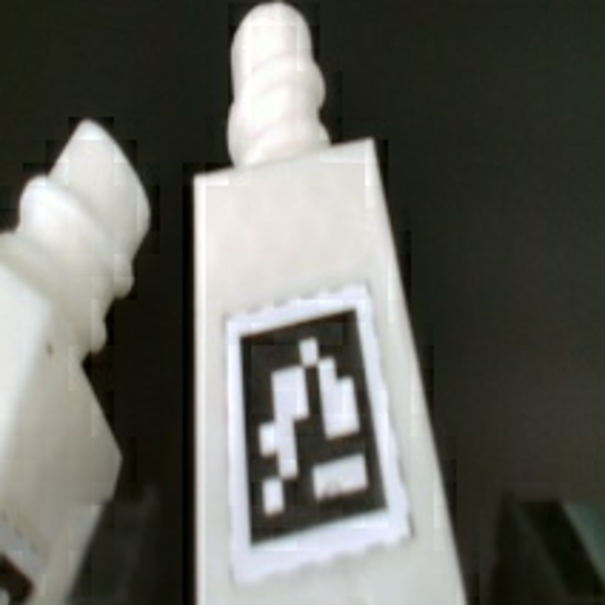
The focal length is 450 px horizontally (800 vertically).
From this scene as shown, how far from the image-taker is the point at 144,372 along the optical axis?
11.3cm

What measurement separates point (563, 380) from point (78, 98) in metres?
0.15

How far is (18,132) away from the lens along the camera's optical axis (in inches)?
5.66

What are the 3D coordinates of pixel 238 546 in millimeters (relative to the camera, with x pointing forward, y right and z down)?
(63, -9, 19)

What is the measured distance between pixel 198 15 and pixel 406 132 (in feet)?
0.26

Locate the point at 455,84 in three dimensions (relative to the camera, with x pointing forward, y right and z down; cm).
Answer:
(14.5, 4.9, -4.0)

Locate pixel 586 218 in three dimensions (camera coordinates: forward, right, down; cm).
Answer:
(12.6, 7.9, -1.3)

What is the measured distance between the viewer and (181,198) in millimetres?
132

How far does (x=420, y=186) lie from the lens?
0.431 feet

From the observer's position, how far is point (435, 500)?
0.07 metres

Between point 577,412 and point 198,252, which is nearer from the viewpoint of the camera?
point 198,252

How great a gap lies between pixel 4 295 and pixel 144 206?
0.118ft

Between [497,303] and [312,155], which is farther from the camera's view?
[497,303]

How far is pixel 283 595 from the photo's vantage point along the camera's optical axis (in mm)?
61

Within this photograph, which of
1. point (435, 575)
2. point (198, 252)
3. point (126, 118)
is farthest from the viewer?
point (126, 118)

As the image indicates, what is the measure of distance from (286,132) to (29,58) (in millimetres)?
112

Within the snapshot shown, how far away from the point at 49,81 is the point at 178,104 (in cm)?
4.5

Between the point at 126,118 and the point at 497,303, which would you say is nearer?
the point at 497,303

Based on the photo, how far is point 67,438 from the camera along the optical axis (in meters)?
0.08

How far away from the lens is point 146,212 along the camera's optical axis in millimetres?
109

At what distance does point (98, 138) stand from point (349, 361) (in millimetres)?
66

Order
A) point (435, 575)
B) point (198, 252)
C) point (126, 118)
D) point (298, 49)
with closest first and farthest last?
point (435, 575), point (198, 252), point (298, 49), point (126, 118)

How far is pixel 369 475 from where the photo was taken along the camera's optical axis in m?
0.07
